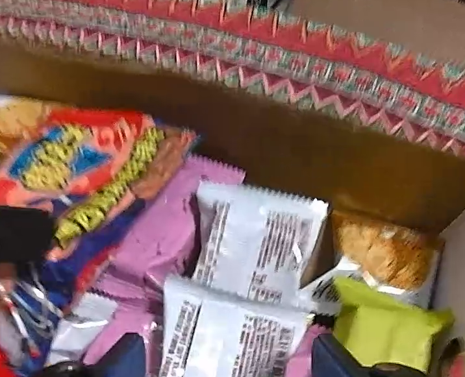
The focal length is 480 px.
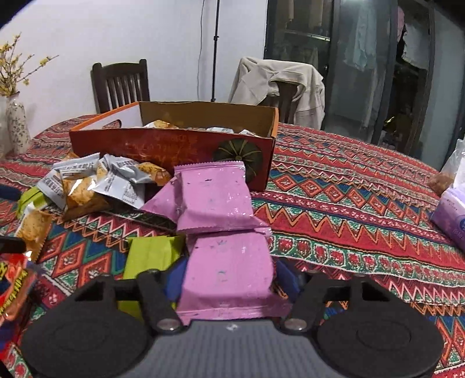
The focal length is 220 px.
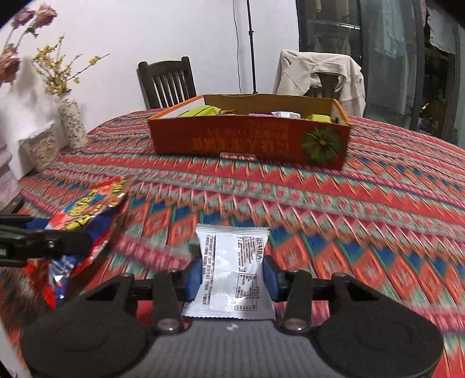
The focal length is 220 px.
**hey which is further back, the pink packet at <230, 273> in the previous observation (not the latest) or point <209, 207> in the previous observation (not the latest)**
point <209, 207> in the previous observation (not the latest)

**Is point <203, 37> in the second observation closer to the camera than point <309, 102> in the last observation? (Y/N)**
N

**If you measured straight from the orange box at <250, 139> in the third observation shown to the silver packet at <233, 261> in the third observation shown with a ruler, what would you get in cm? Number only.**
20.8

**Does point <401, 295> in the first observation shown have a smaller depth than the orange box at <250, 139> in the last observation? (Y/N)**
Y

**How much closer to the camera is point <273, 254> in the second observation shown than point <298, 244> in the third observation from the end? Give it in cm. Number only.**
3.4

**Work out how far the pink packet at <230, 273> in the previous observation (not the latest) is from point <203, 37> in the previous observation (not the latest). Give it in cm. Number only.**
181.1

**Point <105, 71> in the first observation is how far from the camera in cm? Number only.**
24.8

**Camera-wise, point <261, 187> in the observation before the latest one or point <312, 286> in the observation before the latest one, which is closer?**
point <312, 286> in the observation before the latest one

